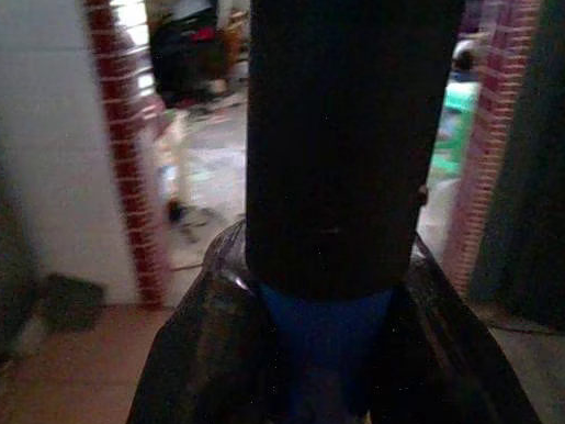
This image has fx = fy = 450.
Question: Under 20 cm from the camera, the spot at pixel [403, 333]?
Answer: yes

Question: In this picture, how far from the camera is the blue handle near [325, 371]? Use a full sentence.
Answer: The depth of the blue handle near [325, 371] is 6.9 cm.

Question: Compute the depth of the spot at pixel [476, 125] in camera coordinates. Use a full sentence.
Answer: From the look of it, the spot at pixel [476, 125] is 103.8 cm from the camera.

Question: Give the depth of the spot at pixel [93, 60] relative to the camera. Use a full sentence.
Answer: From the viewpoint of this photo, the spot at pixel [93, 60] is 87.7 cm away.

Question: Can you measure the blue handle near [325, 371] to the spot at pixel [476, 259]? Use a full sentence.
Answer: The blue handle near [325, 371] and the spot at pixel [476, 259] are 115.0 cm apart.

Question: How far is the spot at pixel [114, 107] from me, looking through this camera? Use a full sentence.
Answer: In camera coordinates, the spot at pixel [114, 107] has a depth of 91.5 cm.

